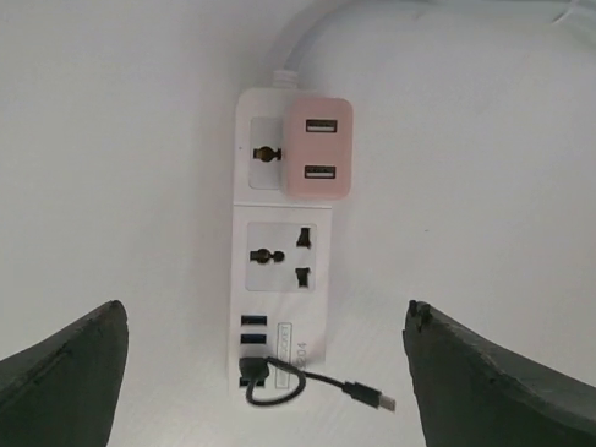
1. Turn the image a quarter turn counterclockwise. Which of the plug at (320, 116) or the white power strip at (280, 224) would then be further left?
the plug
2. If a gradient fades the image to black at its top edge, which of the white power strip or the plug would be dimmed more?
the plug
